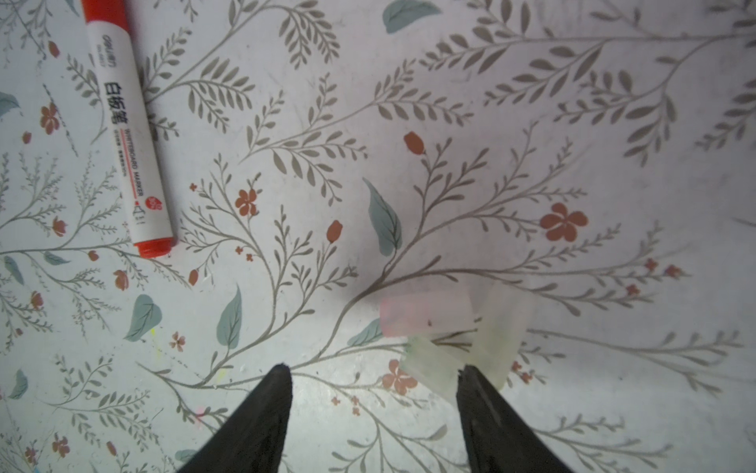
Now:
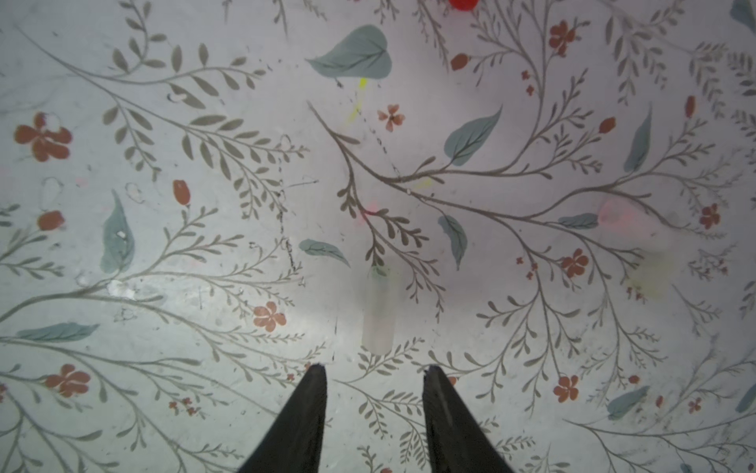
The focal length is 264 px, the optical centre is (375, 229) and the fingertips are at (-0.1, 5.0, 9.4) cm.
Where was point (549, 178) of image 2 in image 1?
[312, 312]
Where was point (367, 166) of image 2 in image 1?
[182, 382]
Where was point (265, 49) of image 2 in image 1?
[107, 346]
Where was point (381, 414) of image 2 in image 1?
out of view
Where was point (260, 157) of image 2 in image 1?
[132, 409]
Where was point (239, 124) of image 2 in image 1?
[116, 394]
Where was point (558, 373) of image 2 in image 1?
out of view
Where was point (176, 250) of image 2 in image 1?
out of view
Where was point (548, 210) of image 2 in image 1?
[331, 340]
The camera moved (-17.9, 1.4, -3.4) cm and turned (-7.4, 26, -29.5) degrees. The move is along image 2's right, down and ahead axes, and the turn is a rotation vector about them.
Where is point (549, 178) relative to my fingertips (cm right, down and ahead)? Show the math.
Same point in image 1: (312, 312)
Lens distortion: small
Corrected for the turn = (312, 312) rotated by (7.4, -26, 29.5) degrees = (131, 207)
Disparity in x = 131 − 549 = -418 px
Pixels from centre = 131 − 375 = -244 px
Depth = (focal length × move right − pixels from centre × move ahead) ÷ disparity = (264 × (-17.9) − (-244) × (-3.4)) ÷ (-418) = (-4725.6 − 829.6) ÷ (-418) = -5555.2 ÷ (-418) = 13.3 cm
Right of the camera ≈ 8.8 cm
Down from the camera ≈ -2.4 cm
From the fingertips = (right, down, depth) − fingertips = (8.8, -2.4, 13.3) − (-0.1, 5.0, 9.4) = (8.9, -7.4, 3.9) cm
Would closing now pinch that exact spot? no
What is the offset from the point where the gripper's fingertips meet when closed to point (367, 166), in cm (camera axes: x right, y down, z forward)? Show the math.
Same point in image 1: (182, 382)
Lens distortion: small
Corrected for the turn = (182, 382) rotated by (7.4, -26, 29.5) degrees = (-202, 203)
Disparity in x = -202 − 367 = -569 px
Pixels from centre = -202 − 375 = -577 px
Depth = (focal length × move right − pixels from centre × move ahead) ÷ disparity = (264 × (-17.9) − (-577) × (-3.4)) ÷ (-569) = (-4725.6 − 1961.8) ÷ (-569) = -6687.4 ÷ (-569) = 11.8 cm
Right of the camera = (x − centre x) × depth ÷ focal length = (367 − 375) × 11.8 ÷ 264 = -0.4 cm
Down from the camera = (y − centre y) × depth ÷ focal length = (166 − 229) × 11.8 ÷ 264 = -2.8 cm
From the fingertips = (right, down, depth) − fingertips = (-0.4, -2.8, 11.8) − (-0.1, 5.0, 9.4) = (-0.3, -7.8, 2.4) cm
Would closing now pinch that exact spot? no
